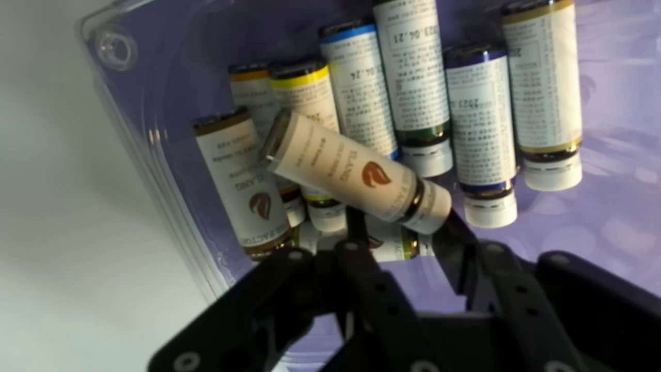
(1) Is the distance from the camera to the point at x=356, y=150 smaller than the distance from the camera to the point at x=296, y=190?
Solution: yes
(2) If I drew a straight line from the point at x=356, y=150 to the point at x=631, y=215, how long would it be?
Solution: 0.145 meters
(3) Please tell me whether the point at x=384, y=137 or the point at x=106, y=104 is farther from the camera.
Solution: the point at x=106, y=104
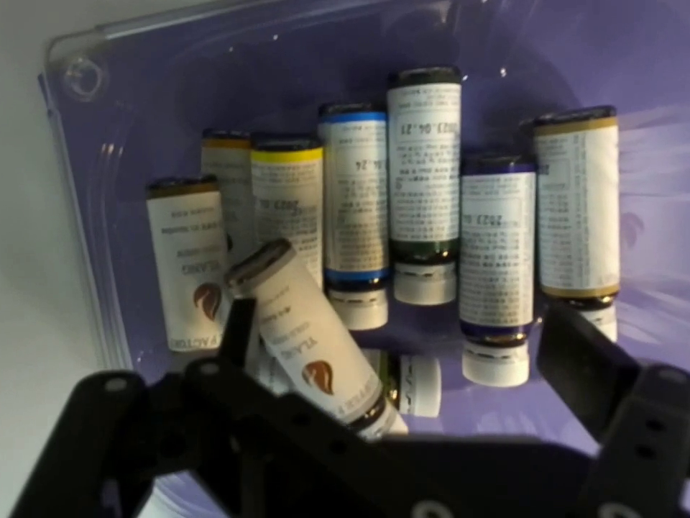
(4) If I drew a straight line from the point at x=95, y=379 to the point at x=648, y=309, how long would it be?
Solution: 0.186 meters
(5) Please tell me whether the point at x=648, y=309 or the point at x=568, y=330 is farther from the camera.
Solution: the point at x=648, y=309
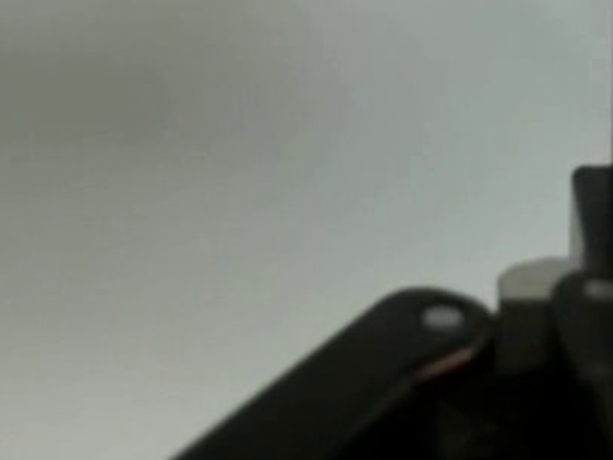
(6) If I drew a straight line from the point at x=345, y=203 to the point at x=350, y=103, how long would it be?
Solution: 0.036 meters
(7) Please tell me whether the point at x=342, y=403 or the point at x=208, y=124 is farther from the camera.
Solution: the point at x=208, y=124
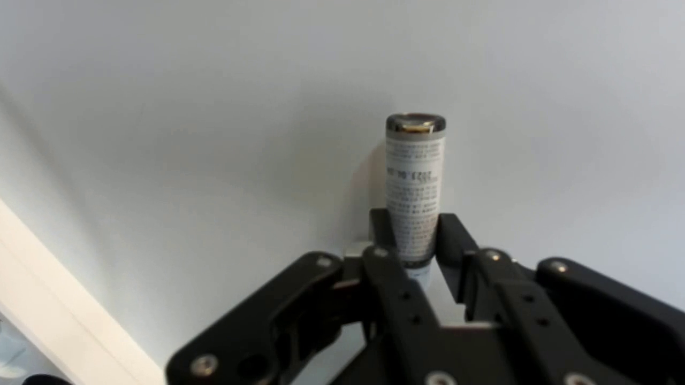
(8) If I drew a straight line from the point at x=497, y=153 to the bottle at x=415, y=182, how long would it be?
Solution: 0.050 meters
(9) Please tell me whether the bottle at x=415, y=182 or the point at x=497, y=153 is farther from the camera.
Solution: the point at x=497, y=153
